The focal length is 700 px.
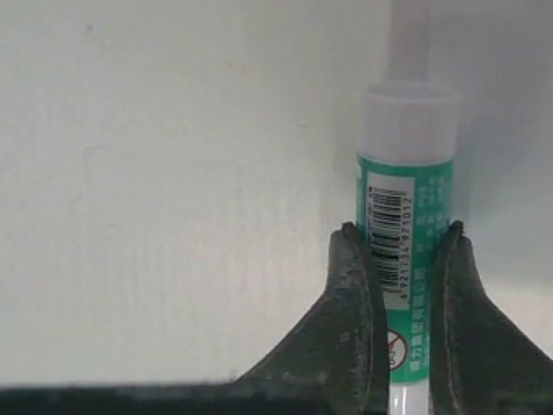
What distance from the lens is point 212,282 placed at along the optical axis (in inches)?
7.20

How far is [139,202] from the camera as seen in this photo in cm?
18.2

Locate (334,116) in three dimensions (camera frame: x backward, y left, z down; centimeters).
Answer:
(-15.5, -1.3, -2.0)

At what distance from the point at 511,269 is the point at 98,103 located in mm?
104

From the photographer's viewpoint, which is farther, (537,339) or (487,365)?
(537,339)

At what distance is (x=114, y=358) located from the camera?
7.99 inches

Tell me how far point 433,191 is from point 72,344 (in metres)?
0.119

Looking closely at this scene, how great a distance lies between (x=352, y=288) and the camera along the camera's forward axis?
4.26 inches

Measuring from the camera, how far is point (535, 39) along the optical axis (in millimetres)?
134

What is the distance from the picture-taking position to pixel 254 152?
166 millimetres

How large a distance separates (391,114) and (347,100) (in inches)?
1.05

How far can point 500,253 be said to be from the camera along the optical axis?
15.2cm

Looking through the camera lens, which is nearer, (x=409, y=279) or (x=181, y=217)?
(x=409, y=279)

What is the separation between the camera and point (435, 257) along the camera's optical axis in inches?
5.03

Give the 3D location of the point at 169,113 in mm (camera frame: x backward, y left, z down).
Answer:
(-170, 24, -22)

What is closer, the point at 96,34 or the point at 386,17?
the point at 386,17

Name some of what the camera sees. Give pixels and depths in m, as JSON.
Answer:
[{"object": "glue stick", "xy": [405, 160], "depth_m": 0.128}]

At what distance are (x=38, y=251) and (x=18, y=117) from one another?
0.036m
